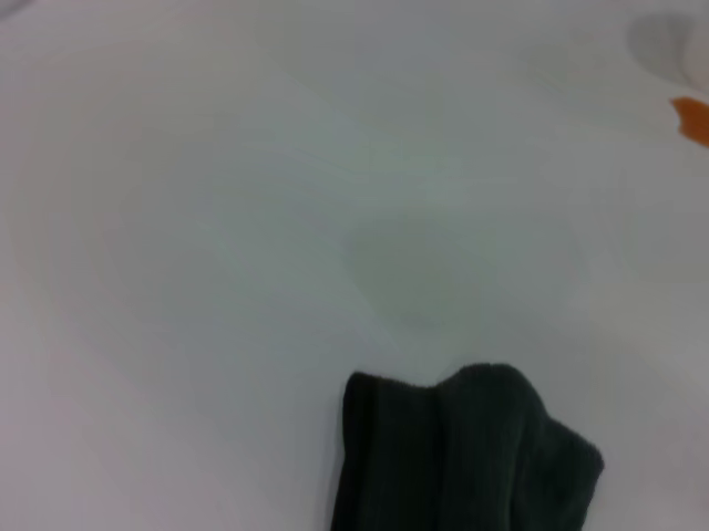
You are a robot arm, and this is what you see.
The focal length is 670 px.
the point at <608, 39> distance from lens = 390 mm
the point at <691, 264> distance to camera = 298 mm
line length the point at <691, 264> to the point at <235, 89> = 228 mm
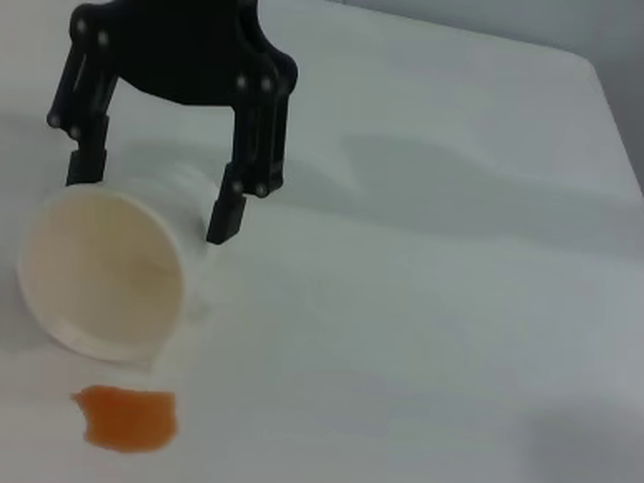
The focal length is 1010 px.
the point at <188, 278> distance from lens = 382 mm
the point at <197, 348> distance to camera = 421 mm
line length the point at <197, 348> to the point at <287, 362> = 38 mm
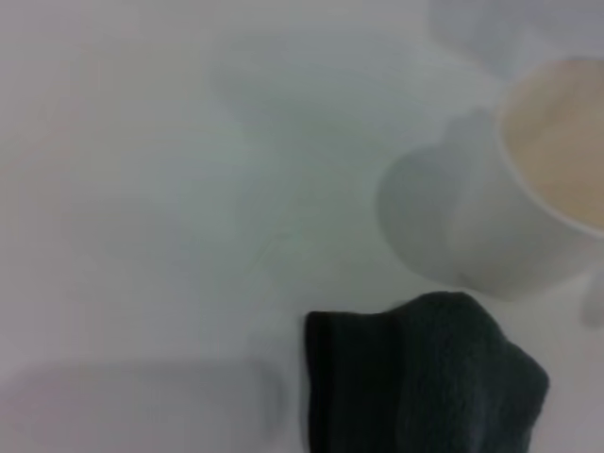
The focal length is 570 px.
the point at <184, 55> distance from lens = 280 mm
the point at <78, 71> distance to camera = 269 mm
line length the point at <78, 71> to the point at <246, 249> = 118 mm
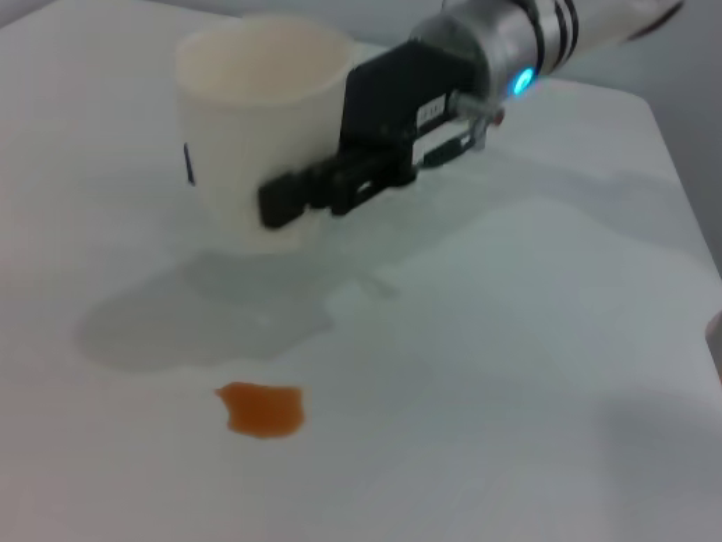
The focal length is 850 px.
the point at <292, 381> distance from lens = 397 mm
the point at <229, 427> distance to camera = 364 mm
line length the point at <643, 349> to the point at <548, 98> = 408 mm
